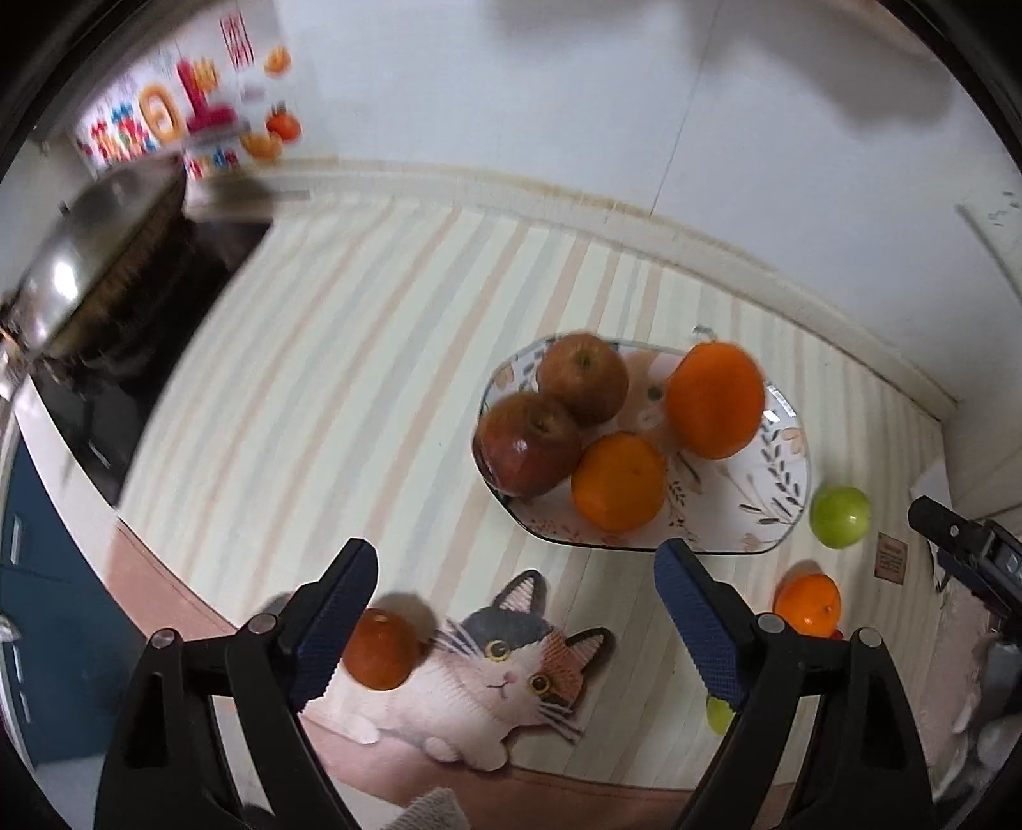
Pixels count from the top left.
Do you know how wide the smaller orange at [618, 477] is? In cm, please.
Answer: 6 cm
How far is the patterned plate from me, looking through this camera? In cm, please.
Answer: 27 cm
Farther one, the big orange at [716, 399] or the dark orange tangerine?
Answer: the big orange
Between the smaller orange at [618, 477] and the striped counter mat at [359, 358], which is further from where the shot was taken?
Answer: the striped counter mat
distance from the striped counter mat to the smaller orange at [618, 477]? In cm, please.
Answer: 24 cm
